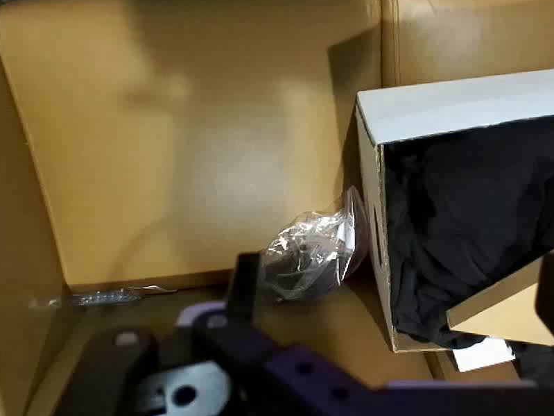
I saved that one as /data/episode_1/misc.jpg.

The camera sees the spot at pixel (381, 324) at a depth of 78.5 cm.
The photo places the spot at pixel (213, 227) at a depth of 87.8 cm.
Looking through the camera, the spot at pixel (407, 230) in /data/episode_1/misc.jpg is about 63.9 cm away.
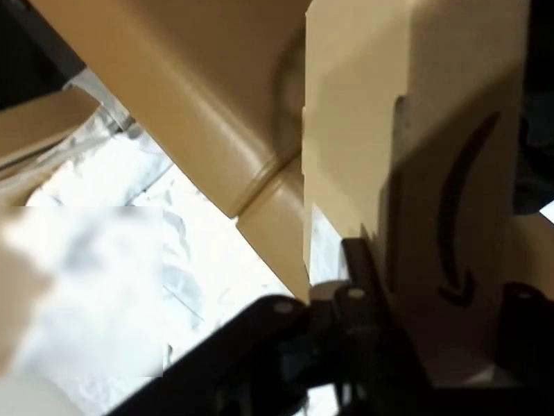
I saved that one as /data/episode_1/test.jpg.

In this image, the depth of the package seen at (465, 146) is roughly 11.0 cm.
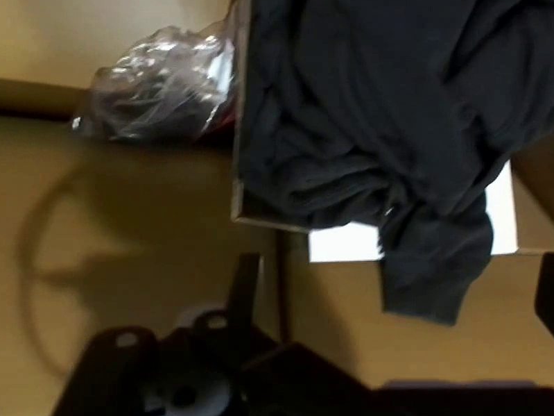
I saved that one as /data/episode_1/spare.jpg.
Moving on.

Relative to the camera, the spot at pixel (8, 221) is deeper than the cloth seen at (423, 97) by 13.5 cm.
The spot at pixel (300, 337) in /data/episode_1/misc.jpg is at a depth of 78.7 cm.
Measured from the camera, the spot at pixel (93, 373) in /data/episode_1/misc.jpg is 9.8 cm away.
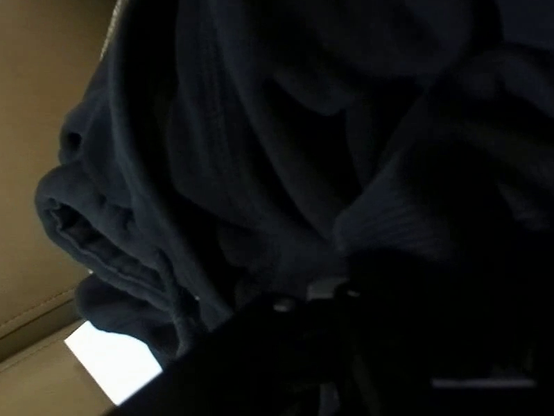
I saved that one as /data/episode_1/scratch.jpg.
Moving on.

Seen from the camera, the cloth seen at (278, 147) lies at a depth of 14.2 cm.
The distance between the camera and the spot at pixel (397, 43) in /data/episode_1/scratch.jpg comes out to 12.6 cm.
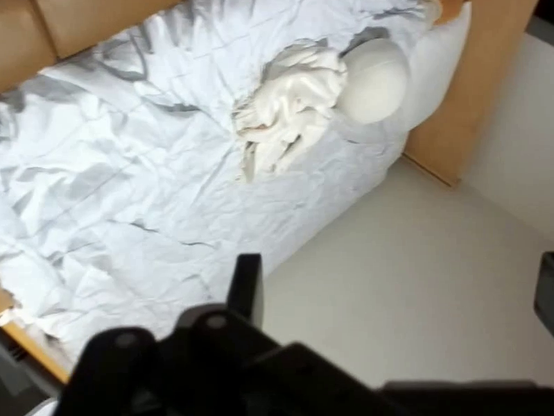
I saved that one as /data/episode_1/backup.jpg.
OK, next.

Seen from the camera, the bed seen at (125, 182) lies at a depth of 131.9 cm.
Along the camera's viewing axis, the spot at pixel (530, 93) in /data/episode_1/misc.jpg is 66.4 cm out.
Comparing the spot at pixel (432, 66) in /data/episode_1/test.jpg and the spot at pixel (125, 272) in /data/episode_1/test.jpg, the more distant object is the spot at pixel (125, 272) in /data/episode_1/test.jpg.
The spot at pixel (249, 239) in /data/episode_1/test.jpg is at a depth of 61.3 cm.
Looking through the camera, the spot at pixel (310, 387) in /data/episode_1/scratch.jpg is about 12.3 cm away.
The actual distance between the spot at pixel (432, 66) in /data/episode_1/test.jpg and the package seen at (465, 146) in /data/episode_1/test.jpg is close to 1.9 cm.
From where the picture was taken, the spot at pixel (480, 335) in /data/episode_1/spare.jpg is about 52.2 cm away.
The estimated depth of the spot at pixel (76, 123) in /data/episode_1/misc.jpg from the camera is 82.5 cm.
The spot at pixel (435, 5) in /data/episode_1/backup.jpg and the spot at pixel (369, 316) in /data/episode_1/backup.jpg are 137.5 cm apart.
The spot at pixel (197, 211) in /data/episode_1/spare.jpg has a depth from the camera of 58.6 cm.
